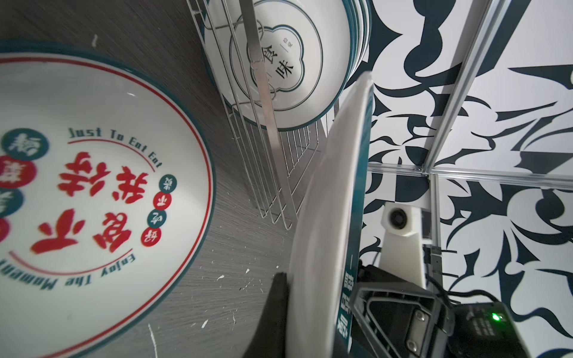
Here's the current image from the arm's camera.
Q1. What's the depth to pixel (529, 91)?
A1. Around 21 inches.

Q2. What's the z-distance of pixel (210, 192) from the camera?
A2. Around 9 inches.

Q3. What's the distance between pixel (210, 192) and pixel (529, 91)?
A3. Around 32 inches.

